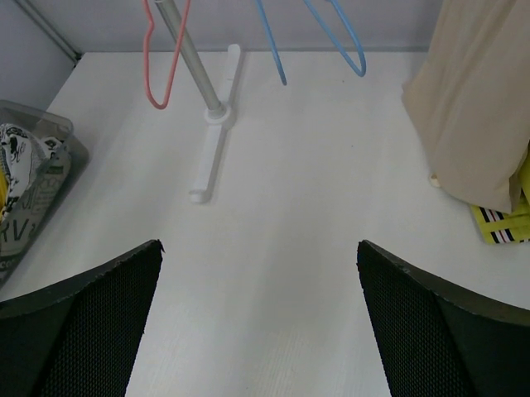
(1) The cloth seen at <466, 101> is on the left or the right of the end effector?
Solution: right
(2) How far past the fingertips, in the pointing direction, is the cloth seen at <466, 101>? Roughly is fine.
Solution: about 9 inches
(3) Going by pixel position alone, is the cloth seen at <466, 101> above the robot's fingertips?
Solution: yes
